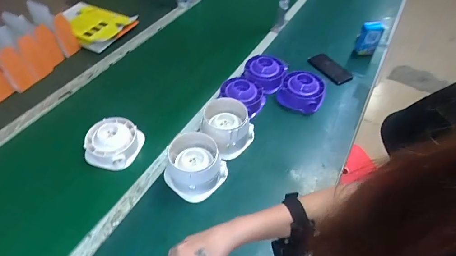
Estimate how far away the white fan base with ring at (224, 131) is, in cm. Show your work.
Edges: (209, 102), (246, 148)
Actual span ≈ 15.8 cm
Span in pixels = √((246 - 209)² + (148 - 102)²) = 59 px
Focal length ≈ 290 px
Depth = focal length · actual span / span in pixels = 290 · 15.8 / 59 = 77.7 cm
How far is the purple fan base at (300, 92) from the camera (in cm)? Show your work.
Edges: (282, 84), (323, 100)
Actual span ≈ 13.7 cm
Span in pixels = √((323 - 282)² + (100 - 84)²) = 44 px
Depth = focal length · actual span / span in pixels = 290 · 13.7 / 44 = 90.3 cm
